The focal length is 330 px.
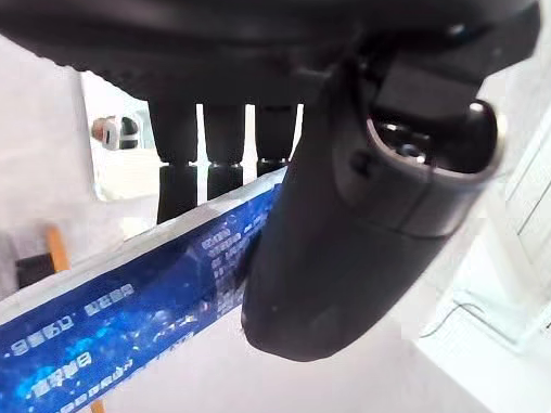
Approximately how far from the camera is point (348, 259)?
6.5 centimetres

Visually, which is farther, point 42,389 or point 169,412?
point 169,412

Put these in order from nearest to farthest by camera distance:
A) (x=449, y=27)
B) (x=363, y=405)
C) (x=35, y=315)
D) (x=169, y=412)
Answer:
(x=449, y=27) < (x=35, y=315) < (x=169, y=412) < (x=363, y=405)

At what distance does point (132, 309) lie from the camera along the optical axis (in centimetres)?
8.2

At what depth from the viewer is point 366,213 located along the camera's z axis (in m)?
0.058

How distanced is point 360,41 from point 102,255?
7.6cm

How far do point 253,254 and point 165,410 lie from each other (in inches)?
25.66

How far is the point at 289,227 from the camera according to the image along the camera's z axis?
6.8cm

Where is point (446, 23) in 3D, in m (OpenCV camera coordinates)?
(0.024, -0.026, 0.047)

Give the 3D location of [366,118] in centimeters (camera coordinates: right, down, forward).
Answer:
(1.4, -1.4, 5.3)

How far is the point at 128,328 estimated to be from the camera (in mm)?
82

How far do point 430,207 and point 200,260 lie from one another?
62mm

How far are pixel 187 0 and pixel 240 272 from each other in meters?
0.074

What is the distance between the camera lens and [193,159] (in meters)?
0.124

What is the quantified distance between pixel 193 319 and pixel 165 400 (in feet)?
2.061

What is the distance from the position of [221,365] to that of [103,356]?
66.3 centimetres

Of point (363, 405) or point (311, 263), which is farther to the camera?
point (363, 405)

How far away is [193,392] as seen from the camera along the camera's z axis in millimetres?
636

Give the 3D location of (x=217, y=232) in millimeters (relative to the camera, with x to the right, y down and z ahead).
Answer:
(-17, 8, 95)

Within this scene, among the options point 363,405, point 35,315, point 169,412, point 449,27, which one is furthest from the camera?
point 363,405

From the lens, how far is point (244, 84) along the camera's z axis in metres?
0.064

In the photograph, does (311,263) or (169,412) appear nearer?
(311,263)

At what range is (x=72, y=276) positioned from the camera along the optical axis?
76 millimetres
